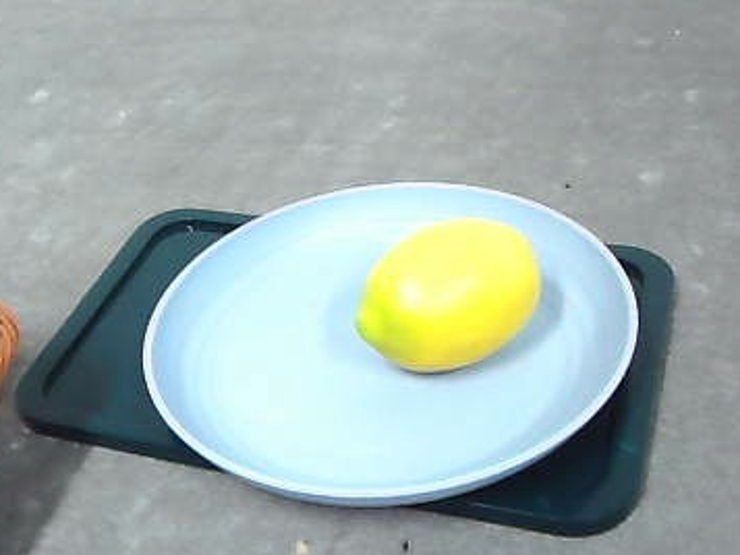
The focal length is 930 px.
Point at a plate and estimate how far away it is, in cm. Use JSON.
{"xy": [260, 371], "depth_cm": 40.3}
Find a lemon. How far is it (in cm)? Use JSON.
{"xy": [448, 295], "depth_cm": 34.9}
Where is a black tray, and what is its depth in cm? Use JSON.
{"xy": [81, 392], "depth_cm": 42.1}
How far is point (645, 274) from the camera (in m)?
0.410
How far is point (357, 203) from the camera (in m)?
0.452
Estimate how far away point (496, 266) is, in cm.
35.4
